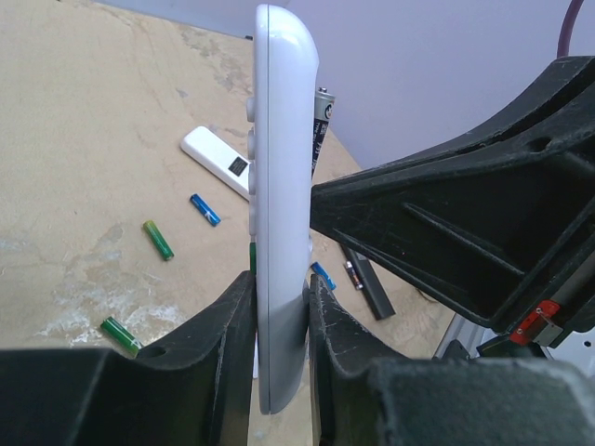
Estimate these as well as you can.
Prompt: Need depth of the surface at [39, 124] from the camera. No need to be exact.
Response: 14 inches

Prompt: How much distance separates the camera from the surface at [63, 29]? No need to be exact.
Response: 18 inches

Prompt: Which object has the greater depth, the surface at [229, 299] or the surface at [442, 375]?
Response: The surface at [229, 299]

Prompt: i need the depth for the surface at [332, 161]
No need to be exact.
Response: 28 inches

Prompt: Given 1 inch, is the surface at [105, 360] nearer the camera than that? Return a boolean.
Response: False

